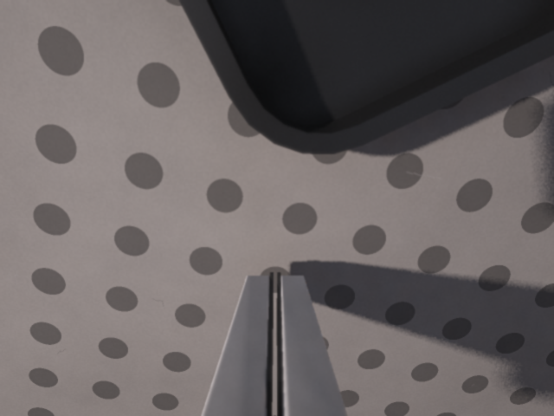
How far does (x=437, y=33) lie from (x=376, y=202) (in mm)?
45

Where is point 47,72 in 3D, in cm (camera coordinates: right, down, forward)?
(-5.8, -3.4, 7.3)

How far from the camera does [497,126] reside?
0.08 meters

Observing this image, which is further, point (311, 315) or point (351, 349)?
point (351, 349)

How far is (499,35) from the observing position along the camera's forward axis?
0.229 feet

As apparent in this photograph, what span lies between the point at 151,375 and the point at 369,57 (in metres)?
0.13

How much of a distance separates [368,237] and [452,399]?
9.1 centimetres

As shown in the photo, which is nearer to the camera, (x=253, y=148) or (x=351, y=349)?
(x=253, y=148)

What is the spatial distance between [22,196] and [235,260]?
0.07 metres

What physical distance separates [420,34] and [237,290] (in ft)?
0.30

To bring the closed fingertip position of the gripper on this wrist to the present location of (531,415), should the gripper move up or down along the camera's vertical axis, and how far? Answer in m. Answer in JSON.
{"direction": "down", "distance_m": 0.068}

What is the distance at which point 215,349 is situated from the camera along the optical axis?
111mm

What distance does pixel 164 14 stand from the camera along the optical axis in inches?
2.73

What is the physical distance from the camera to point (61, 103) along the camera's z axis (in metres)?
0.08

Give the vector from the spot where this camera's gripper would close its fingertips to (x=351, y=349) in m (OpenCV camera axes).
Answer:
(0.029, 0.030, 0.025)

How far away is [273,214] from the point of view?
0.09 metres

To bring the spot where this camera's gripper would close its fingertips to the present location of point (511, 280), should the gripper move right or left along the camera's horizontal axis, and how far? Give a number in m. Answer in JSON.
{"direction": "right", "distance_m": 0.082}

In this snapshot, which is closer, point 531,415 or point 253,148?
point 253,148

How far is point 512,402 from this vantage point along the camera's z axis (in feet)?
0.41

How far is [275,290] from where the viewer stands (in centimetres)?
10.1

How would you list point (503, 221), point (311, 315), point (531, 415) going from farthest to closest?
point (531, 415), point (503, 221), point (311, 315)

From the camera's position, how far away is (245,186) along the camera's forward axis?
86mm

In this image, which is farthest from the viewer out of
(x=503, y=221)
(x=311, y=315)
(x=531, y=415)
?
(x=531, y=415)

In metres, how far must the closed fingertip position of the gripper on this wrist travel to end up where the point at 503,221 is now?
0.08

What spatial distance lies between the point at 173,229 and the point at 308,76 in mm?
59

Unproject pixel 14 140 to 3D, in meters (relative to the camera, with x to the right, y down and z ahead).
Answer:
(-0.072, -0.018, 0.080)

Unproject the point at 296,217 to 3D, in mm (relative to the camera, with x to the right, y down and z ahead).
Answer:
(6, 3, 90)
